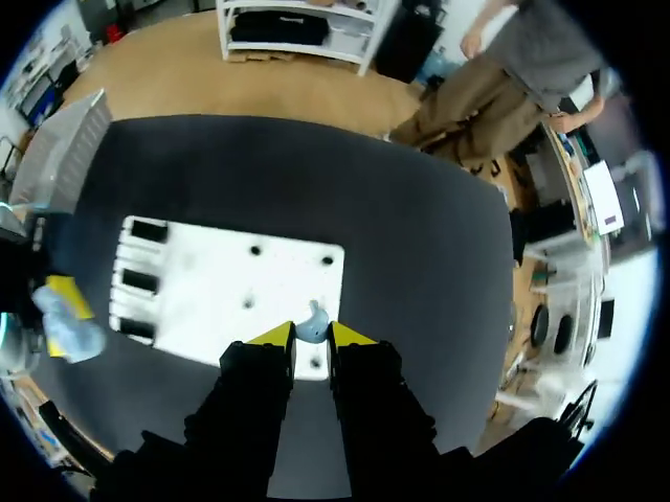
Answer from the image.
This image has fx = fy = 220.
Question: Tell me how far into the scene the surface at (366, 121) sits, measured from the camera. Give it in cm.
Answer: 125.6

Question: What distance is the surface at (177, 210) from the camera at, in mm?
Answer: 239

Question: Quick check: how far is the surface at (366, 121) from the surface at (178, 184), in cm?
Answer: 133.0

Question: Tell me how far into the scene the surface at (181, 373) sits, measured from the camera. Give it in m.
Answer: 0.199

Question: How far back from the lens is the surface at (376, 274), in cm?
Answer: 26.8

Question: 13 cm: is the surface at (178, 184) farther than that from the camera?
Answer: yes

